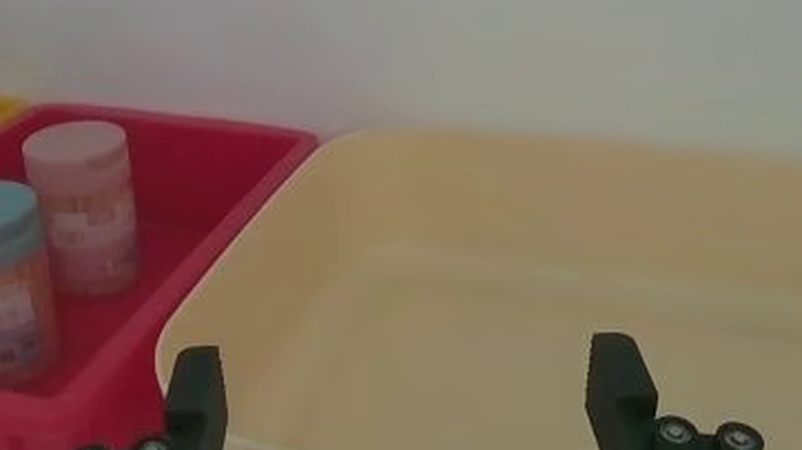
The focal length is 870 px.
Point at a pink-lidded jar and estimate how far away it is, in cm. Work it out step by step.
Position in the image: (74, 160)
Edges: (71, 122), (96, 295)
Apparent size = sqrt((96 - 71)^2 + (295 - 122)^2) = 175 px
True size: about 8.9 cm
Depth = focal length * true size / apparent size = 870 * 8.9 / 175 = 44.2 cm
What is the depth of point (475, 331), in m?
0.422
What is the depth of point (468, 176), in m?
0.460
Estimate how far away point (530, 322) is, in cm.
42.7
